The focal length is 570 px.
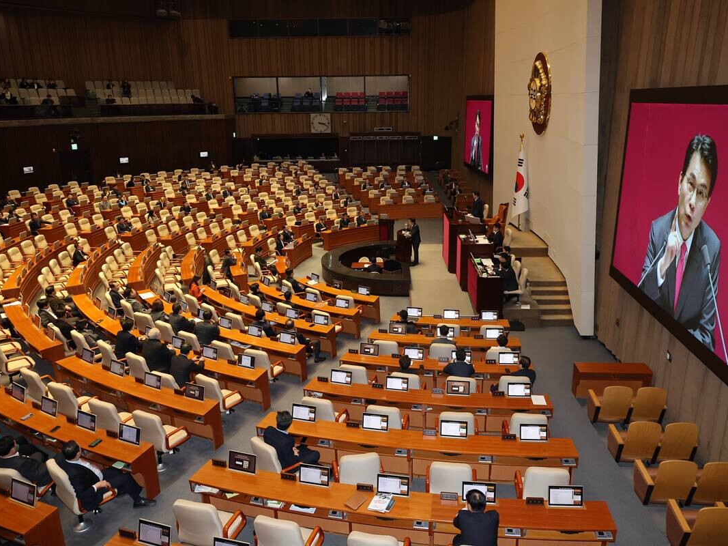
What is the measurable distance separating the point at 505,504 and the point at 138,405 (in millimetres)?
5730

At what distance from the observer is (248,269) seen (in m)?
17.5

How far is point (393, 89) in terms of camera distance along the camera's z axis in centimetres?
3647

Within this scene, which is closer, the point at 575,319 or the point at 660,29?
the point at 660,29

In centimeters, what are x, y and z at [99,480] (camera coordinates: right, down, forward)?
(-310, 243, 670)

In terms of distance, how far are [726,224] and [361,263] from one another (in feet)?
38.1

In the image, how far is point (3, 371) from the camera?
9.87 m

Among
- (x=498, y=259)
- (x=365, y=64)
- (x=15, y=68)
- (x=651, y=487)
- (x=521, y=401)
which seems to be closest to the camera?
(x=651, y=487)

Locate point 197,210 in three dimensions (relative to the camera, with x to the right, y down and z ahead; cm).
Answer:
(-635, -238, 2179)

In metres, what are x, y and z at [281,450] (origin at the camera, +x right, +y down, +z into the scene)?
(-0.99, 2.12, 6.82)

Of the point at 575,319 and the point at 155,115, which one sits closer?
the point at 575,319

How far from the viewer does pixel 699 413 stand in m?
7.67

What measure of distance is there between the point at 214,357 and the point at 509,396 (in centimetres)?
493

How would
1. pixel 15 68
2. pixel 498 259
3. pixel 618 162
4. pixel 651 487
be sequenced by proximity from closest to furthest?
pixel 651 487
pixel 618 162
pixel 498 259
pixel 15 68

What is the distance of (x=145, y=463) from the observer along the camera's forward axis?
6993mm

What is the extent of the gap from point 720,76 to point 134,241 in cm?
1608

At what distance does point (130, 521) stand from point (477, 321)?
7.48 metres

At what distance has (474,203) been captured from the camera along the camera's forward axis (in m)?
19.6

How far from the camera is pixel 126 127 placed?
28509 millimetres

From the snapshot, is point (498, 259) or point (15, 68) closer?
point (498, 259)

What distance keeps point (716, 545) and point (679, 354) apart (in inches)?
128

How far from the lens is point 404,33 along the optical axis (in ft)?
108

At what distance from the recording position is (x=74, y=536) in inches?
258
